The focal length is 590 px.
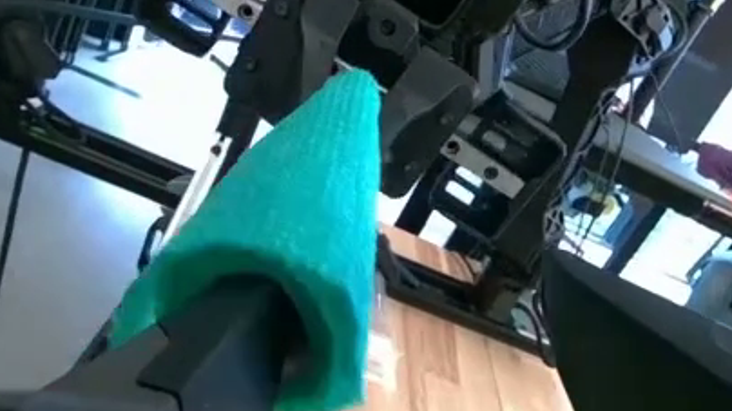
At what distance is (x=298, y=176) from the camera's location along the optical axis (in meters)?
0.11

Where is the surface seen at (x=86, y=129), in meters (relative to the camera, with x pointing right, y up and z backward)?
(-0.329, 0.090, -0.681)

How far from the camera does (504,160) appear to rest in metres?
0.25

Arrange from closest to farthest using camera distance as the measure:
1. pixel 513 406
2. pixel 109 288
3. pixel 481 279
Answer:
pixel 513 406
pixel 481 279
pixel 109 288

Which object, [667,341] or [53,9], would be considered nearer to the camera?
[667,341]

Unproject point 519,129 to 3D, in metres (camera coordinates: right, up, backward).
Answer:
(0.065, 0.033, -0.249)

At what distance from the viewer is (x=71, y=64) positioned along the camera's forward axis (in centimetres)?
267.1

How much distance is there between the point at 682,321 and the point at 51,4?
268.6 cm

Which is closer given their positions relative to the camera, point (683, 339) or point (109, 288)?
point (683, 339)

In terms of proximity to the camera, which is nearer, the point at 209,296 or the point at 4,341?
the point at 209,296

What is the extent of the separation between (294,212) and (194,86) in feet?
10.48

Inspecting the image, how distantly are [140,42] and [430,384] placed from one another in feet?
10.26

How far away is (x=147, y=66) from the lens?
3073 mm

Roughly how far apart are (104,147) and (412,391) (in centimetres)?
44.4

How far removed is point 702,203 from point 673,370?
1167mm

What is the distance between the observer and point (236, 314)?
0.08 meters

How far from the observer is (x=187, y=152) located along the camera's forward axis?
2.46 m

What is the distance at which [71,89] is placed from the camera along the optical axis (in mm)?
2489

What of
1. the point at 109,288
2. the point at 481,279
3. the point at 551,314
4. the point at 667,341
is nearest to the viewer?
the point at 667,341

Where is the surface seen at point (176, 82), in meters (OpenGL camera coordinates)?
(-0.998, 0.651, -3.047)

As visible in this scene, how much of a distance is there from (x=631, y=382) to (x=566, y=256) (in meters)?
0.03

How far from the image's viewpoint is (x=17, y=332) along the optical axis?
1338 millimetres

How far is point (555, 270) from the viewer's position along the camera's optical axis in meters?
0.10
